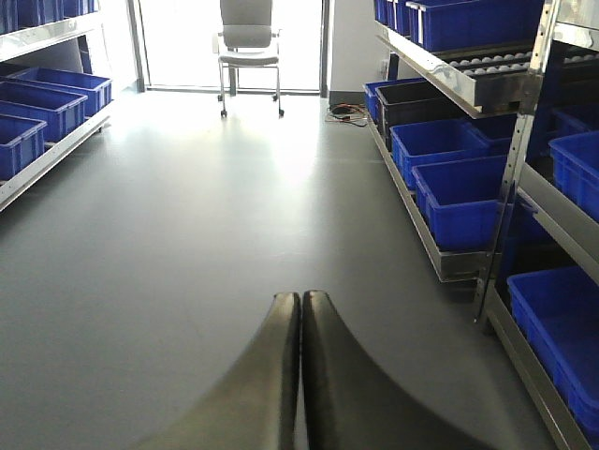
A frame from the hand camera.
### Which is more close to camera, the spot at pixel <562, 384> or the spot at pixel <482, 393>?
the spot at pixel <562, 384>

### What's farther from the viewpoint: the spot at pixel <15, 120> or the spot at pixel <335, 140>?
the spot at pixel <335, 140>

### Which is farther away in this picture, the spot at pixel <81, 411> or the spot at pixel <220, 226>?
the spot at pixel <220, 226>

### What's the distance to the spot at pixel <29, 131> from the camera position, in m?
2.08 m

### How far from the spot at pixel <335, 140> is the spot at pixel <29, 131>, in m?
1.85 m

### What distance is there between the spot at pixel <562, 384> and the spot at pixel <15, 120>, in m?
2.36 m

### Length of the straight line joining the spot at pixel <482, 393> and the spot at pixel <81, 411>, in m?
1.06 m

